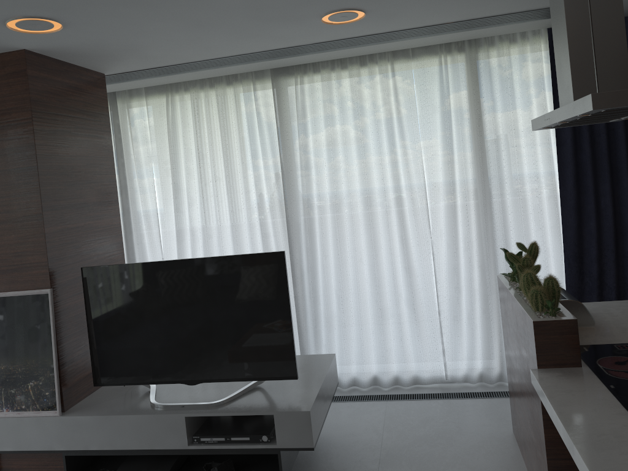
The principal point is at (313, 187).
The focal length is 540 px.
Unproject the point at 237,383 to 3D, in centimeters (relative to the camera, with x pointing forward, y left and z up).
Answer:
(321, 45, -116)

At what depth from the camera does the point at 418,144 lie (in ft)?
13.4

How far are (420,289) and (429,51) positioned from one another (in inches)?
70.9

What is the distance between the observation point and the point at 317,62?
4229 mm

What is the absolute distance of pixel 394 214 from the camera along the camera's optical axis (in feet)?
13.7

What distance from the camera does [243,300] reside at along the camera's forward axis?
2.99 meters

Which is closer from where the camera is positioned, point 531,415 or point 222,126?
point 531,415

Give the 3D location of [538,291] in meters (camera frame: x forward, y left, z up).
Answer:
(2.38, -0.99, -0.46)

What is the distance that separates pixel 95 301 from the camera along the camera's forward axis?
10.3ft

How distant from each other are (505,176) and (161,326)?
2623 mm

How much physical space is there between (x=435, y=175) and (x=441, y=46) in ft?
3.17

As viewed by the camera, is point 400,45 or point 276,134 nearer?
point 400,45

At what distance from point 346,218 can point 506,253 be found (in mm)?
1403

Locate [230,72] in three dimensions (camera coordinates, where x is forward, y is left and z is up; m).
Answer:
(4.18, 0.65, 0.88)

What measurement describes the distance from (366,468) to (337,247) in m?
1.59

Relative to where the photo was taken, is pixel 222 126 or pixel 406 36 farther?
pixel 222 126

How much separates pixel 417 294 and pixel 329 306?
2.28ft

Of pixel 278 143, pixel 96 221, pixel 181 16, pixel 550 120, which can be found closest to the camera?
pixel 550 120

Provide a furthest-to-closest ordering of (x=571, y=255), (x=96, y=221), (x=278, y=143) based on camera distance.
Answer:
(x=278, y=143)
(x=571, y=255)
(x=96, y=221)

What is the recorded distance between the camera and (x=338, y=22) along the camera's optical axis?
3.15m

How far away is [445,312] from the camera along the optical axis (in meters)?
4.10

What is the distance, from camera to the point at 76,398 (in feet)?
10.3

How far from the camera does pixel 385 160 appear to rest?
13.6ft
